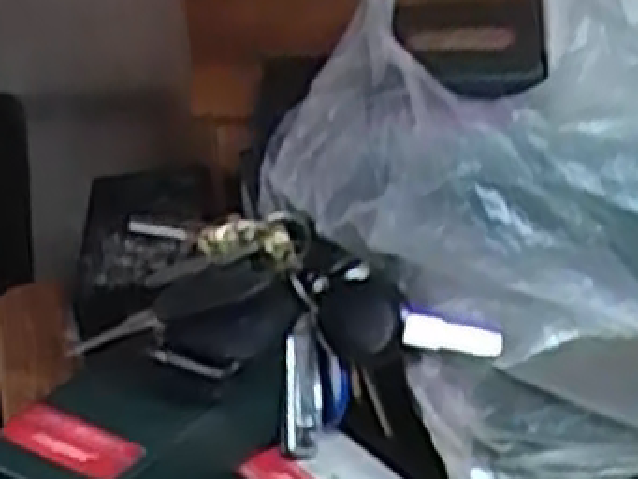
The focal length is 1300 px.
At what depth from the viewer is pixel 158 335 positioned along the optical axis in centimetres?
44.5

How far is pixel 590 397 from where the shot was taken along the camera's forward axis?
414 mm

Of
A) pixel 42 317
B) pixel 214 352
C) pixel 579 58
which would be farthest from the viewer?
pixel 42 317

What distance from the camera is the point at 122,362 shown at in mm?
459

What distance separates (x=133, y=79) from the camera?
818mm

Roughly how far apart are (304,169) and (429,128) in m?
0.048

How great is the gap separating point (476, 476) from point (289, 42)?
0.837 feet

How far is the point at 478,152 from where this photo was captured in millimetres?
402

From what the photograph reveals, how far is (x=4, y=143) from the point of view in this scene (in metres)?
0.723

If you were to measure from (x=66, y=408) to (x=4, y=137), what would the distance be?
1.017ft

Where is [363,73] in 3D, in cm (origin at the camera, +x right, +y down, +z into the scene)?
(1.5, -5.5, 43.4)

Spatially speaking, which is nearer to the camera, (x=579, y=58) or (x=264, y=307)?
(x=579, y=58)

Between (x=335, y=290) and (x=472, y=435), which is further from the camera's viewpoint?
(x=335, y=290)

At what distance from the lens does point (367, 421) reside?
47.3 centimetres

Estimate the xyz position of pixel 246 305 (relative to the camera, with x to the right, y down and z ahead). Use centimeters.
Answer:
(-2.4, 2.2, 43.5)

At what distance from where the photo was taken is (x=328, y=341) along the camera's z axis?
0.462 m

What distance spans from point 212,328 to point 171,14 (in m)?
0.354

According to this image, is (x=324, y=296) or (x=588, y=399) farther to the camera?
(x=324, y=296)

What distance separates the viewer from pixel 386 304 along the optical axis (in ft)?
1.477

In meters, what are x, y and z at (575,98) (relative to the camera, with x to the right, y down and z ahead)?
(0.078, -0.043, 0.400)

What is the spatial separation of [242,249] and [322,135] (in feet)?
0.159

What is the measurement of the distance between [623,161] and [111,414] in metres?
0.192

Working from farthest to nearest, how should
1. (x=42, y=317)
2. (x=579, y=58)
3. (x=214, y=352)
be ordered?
(x=42, y=317), (x=214, y=352), (x=579, y=58)
